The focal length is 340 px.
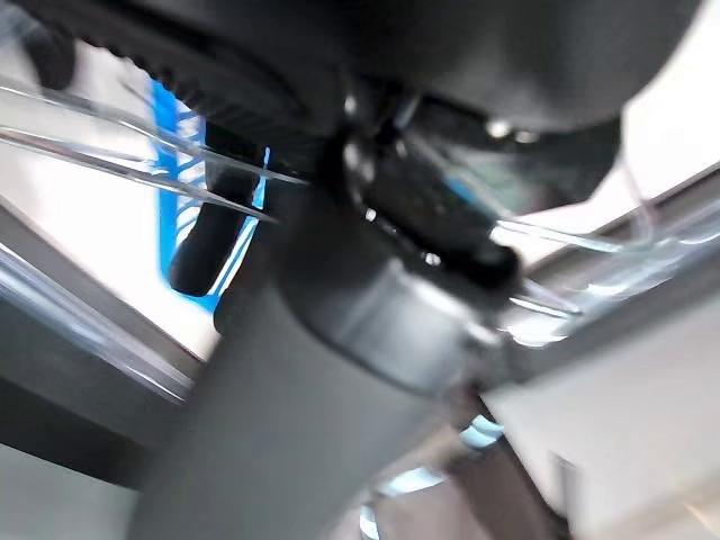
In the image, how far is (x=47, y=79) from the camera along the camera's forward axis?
0.410 meters

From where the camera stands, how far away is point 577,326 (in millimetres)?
821

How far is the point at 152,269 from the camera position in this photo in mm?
609

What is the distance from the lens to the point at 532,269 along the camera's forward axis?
826 millimetres

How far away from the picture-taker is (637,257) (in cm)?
74.9

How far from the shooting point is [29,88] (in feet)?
1.350

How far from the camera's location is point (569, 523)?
72.1cm

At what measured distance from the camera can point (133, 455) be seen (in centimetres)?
72.7
